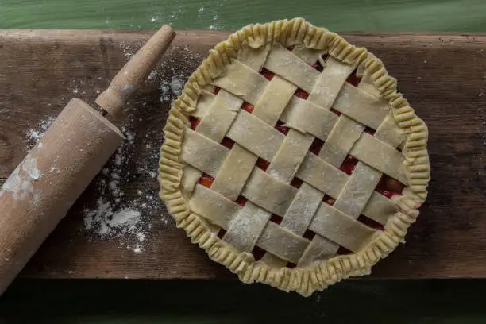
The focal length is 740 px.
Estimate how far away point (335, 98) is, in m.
0.69
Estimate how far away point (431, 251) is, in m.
0.74
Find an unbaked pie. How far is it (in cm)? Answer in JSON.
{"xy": [292, 156], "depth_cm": 68.2}
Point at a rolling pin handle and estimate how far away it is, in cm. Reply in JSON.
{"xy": [135, 72], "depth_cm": 69.7}
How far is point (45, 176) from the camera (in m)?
0.68
